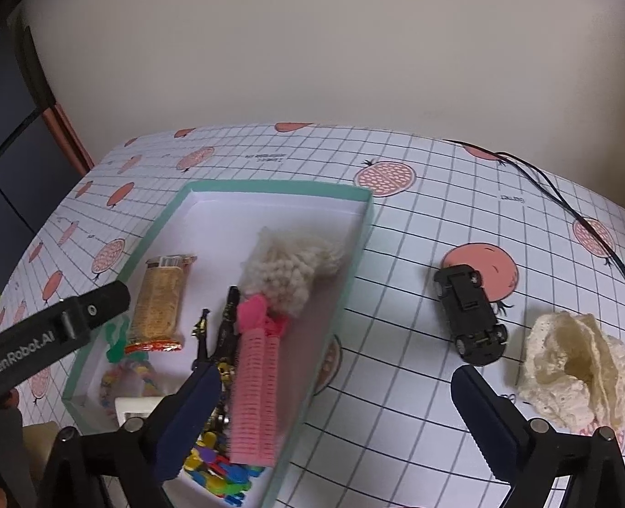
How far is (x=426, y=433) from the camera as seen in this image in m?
0.144

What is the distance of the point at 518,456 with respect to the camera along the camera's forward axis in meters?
0.044

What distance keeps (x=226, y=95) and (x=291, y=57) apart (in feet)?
0.553

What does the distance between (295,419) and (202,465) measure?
0.233 ft

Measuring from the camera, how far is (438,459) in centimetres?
13.1

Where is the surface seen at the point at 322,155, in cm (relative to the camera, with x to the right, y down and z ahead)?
(1.1, -12.7, 34.6)

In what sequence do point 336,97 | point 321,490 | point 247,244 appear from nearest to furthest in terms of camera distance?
point 321,490 < point 247,244 < point 336,97

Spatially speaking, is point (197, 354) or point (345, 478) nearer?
point (345, 478)

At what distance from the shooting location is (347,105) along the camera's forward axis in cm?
40.3

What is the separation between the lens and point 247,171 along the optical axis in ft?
1.180

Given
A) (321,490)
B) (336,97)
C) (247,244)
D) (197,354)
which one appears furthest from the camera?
(336,97)

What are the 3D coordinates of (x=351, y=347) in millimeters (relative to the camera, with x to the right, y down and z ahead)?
(28, 67, 193)

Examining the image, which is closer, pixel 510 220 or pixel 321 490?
pixel 321 490

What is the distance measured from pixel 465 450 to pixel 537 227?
22.5cm

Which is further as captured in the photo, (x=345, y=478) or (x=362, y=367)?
(x=362, y=367)

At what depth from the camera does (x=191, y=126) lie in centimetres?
56.6

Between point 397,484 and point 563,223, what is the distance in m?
0.300

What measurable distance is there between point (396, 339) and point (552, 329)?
0.122 m

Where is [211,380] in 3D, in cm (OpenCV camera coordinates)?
(-3.7, 4.5, 9.0)

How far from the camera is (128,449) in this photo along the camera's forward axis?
0.155ft

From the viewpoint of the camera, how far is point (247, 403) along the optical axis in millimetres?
142

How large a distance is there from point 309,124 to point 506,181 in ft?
0.966

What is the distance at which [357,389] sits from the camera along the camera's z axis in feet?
0.574
